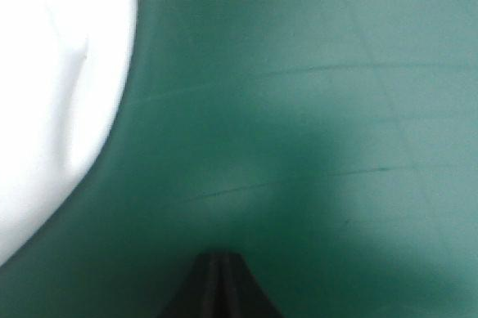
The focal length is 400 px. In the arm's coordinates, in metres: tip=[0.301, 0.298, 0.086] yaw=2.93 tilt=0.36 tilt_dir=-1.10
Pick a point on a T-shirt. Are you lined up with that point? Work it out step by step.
T-shirt: pixel (27, 123)
Spot straight below the gripper: (219, 283)
Offset right in the picture ~ -0.055 m
Offset up in the picture ~ 0.046 m
Picture right, in the arm's axes = (cos(yaw), sin(yaw)) = (cos(2.93), sin(2.93)) = (-0.978, 0.210)
Picture up, in the arm's axes = (-sin(yaw), cos(yaw)) = (-0.210, -0.978)
Move = offset right * picture right + offset up * picture up = -0.055 * (-0.978, 0.210) + 0.046 * (-0.210, -0.978) = (0.044, -0.057) m
Target = tip + move = (0.301, 0.298) + (0.044, -0.057) = (0.345, 0.241) m
Length of the move = sqrt(0.044**2 + (-0.057)**2) = 0.072 m
Lined up (within 0.02 m)? 0.072 >= 0.02, so no
